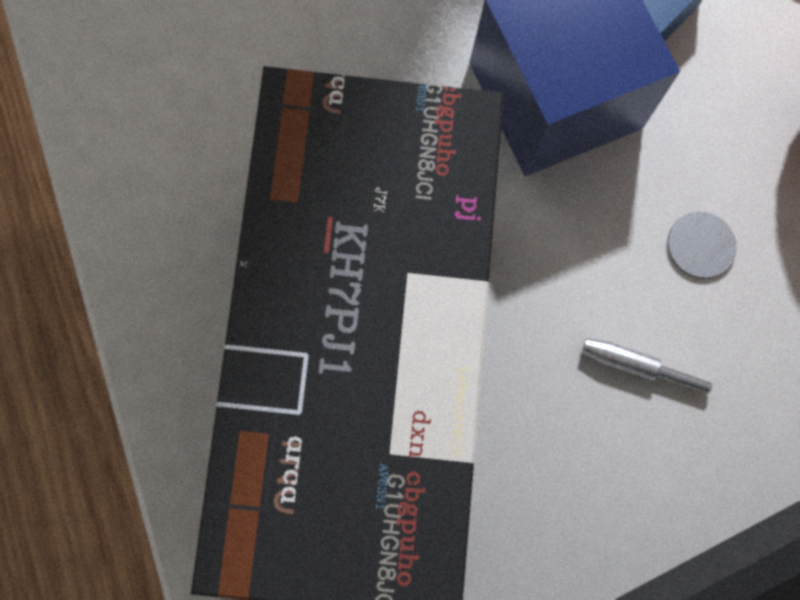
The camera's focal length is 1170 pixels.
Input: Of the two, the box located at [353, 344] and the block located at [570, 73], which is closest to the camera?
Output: box
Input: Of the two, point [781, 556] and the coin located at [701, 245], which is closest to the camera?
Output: point [781, 556]
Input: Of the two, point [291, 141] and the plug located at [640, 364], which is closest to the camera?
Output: point [291, 141]
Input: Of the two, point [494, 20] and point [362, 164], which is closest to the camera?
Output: point [362, 164]
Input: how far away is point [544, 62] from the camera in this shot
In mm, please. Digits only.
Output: 351
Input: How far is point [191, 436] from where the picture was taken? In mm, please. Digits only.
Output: 363
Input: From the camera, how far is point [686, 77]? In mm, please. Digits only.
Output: 402
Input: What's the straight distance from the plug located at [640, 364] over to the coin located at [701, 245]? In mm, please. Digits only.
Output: 48
